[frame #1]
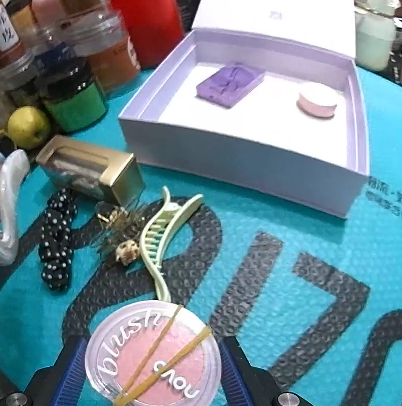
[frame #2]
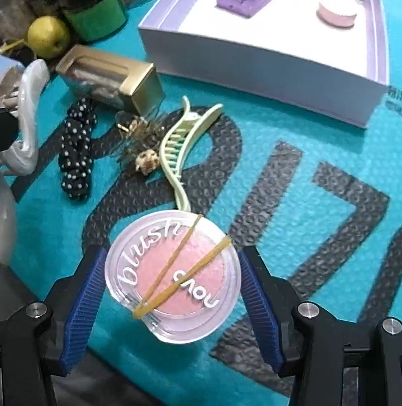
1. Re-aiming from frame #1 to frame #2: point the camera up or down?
down
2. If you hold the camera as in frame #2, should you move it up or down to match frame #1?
up
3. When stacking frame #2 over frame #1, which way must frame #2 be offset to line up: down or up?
down
